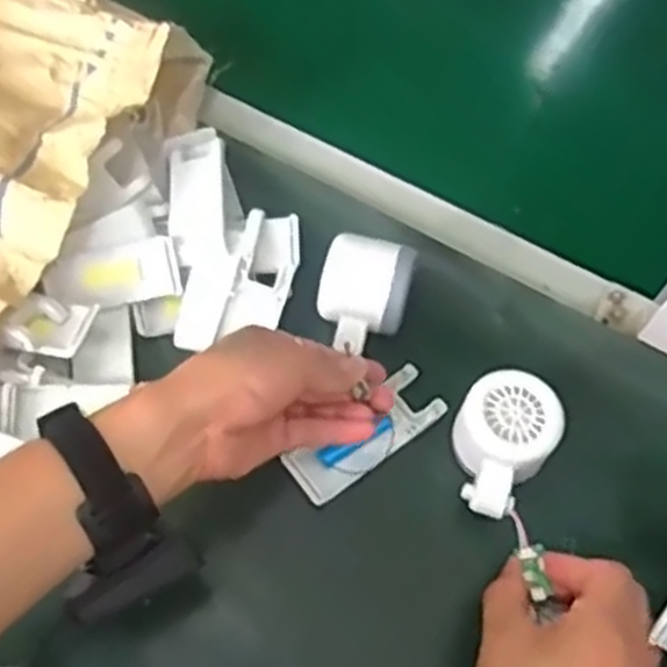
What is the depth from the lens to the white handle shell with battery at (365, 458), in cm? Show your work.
Opposite edges: (307, 497), (441, 398)
Real size across the view ≈ 10.4 cm
Apparent size = √((441 - 307)² + (497 - 398)²) = 167 px
Focal length ≈ 890 px
Depth = focal length × real size / apparent size = 890 × 10.4 / 167 = 55.4 cm
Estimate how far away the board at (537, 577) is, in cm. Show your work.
Opposite edges: (528, 545), (541, 602)
Real size across the view ≈ 3.3 cm
Apparent size = √((541 - 528)² + (602 - 545)²) = 58 px
Depth = focal length × real size / apparent size = 890 × 3.3 / 58 = 50.6 cm
